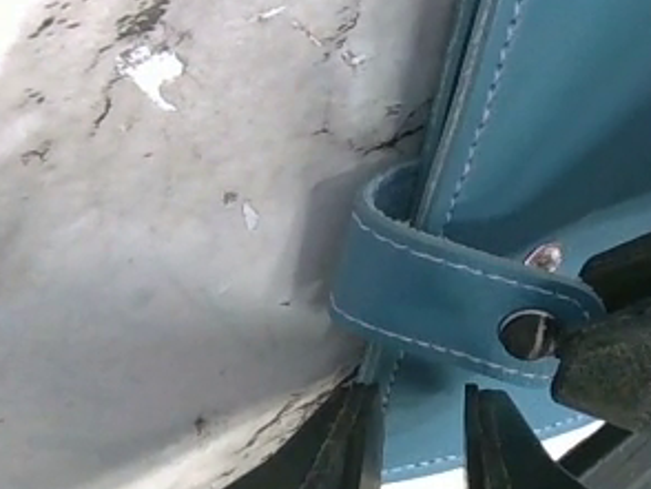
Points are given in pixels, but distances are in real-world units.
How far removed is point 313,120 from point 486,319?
3.7 centimetres

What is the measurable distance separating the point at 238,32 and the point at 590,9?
4.4 centimetres

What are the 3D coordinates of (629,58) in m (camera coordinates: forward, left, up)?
(0.118, -0.042, 0.026)

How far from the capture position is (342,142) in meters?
0.126

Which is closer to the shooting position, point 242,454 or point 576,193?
point 576,193

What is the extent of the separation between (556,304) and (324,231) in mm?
37

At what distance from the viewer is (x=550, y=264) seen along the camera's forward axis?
0.461 feet

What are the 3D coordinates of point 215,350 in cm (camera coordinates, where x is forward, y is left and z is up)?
(13.8, 1.7, -1.7)

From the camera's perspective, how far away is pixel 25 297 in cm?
11.3

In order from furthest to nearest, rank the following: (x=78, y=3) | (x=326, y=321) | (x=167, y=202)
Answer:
(x=326, y=321) → (x=167, y=202) → (x=78, y=3)

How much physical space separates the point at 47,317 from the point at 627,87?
0.085 meters

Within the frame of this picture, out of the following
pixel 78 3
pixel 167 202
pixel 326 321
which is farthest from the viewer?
pixel 326 321

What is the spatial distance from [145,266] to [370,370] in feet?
0.151

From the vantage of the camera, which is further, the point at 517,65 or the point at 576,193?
the point at 576,193

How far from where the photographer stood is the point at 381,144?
5.17 inches

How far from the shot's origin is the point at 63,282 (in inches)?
4.50

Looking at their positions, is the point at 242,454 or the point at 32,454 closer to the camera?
the point at 32,454

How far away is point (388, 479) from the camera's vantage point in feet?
0.526

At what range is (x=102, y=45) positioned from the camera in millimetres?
99

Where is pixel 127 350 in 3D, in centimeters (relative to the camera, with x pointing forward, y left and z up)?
(12.7, 2.7, -1.5)

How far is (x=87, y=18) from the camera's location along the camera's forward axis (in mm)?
97

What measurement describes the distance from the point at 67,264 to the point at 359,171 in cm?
4.3

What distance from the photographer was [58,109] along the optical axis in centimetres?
10.1
